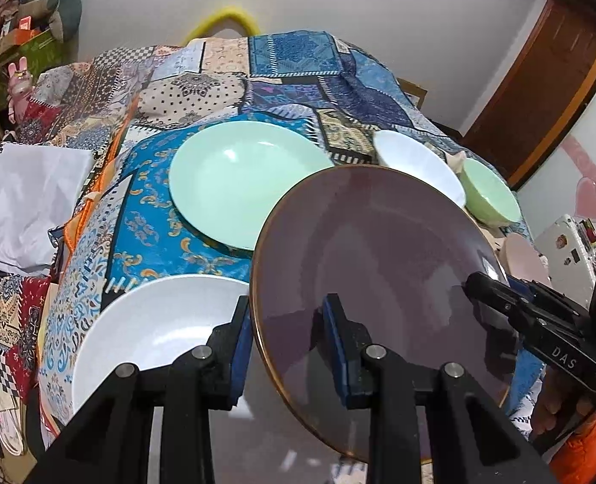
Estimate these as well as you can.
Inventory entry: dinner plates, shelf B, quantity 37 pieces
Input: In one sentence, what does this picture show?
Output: It shows black grippers handling a dark plate above a patchwork-covered surface with other dishes on it.
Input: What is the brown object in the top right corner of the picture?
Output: It is a brown door.
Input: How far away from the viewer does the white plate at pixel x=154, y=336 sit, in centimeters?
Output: 16 centimeters
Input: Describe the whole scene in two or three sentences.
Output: Several plates and bowls in white, pale green and purplish brown are spread over a colourful patchwork cloth. Black gripper jaws reach in from the bottom and hold the dark plate, while another black gripper comes in from the right. Behind them are a light wall and, at the upper right, a brown door.
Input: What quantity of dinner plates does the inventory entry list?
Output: 37 pieces
